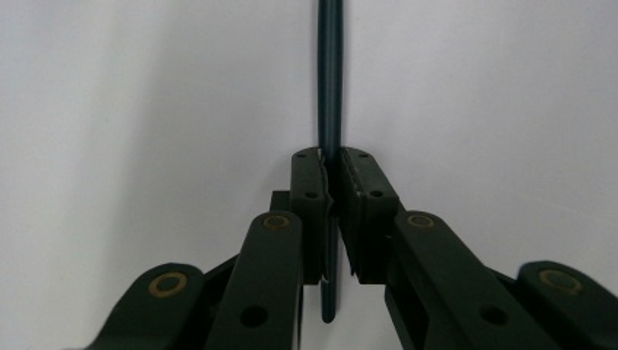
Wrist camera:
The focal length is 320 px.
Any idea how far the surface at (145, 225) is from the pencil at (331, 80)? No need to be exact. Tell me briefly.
Just about 0.08m.
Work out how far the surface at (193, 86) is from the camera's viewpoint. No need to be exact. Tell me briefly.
About 0.11m.
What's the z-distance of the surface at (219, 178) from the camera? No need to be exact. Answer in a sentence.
It's 0.11m away.
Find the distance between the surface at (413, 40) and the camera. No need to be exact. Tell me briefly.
About 0.10m from the camera.
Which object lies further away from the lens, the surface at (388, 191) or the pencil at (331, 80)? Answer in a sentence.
The pencil at (331, 80), it's more distant.
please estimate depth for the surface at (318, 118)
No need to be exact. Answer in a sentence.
The depth is 0.10m.
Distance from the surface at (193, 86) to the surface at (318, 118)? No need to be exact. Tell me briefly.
0.04m
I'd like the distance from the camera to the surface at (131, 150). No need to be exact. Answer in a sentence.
The camera is 0.11m from the surface at (131, 150).
